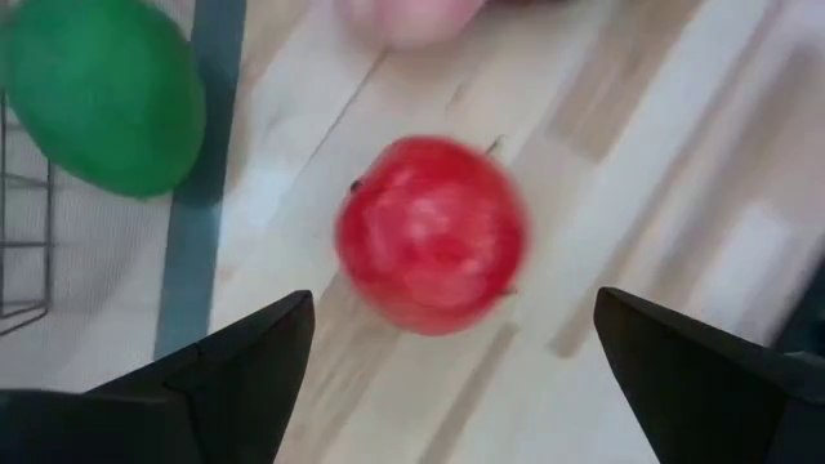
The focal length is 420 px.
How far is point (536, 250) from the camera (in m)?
0.226
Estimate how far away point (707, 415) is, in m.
0.071
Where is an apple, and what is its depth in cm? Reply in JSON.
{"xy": [429, 235], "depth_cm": 14.2}
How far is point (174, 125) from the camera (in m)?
0.167
